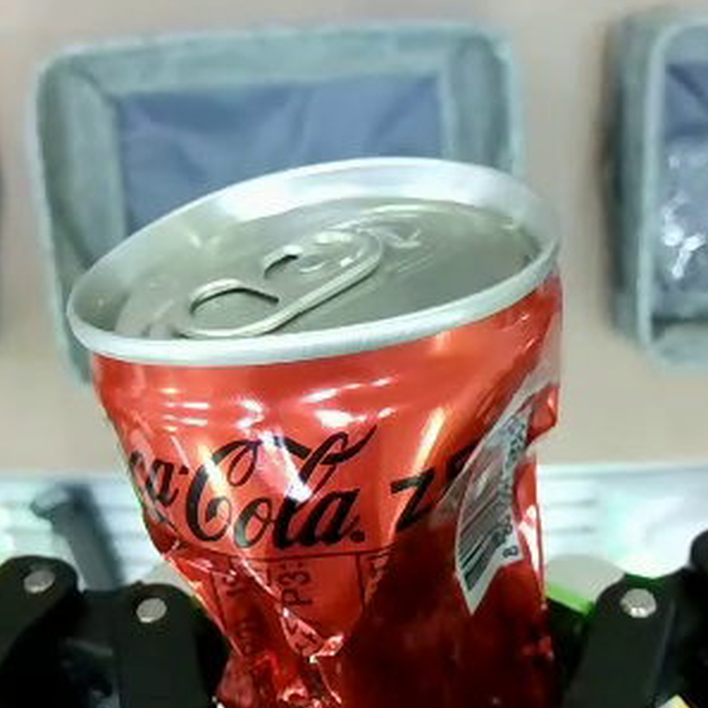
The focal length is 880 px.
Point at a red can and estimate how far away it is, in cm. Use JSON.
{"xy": [334, 473], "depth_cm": 9.8}
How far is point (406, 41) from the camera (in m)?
0.54
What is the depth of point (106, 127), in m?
0.56
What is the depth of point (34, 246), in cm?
59.7
